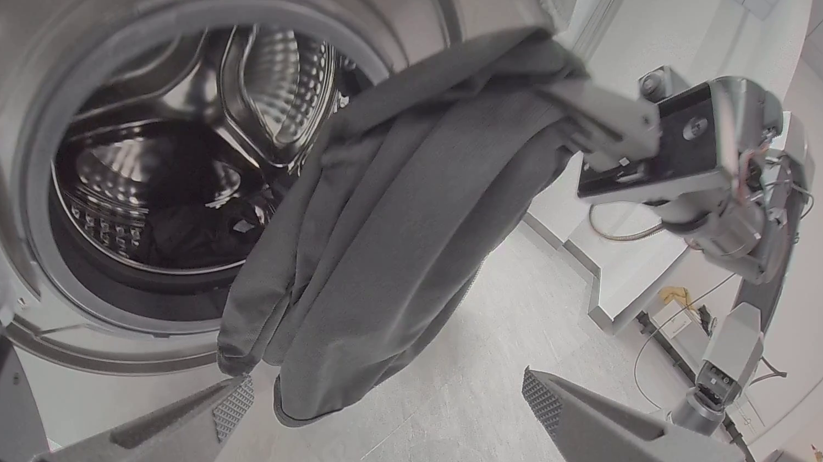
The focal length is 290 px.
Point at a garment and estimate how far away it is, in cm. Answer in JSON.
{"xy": [417, 179], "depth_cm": 11.2}
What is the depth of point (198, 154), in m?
0.42
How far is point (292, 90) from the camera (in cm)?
47.2
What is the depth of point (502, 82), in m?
0.11
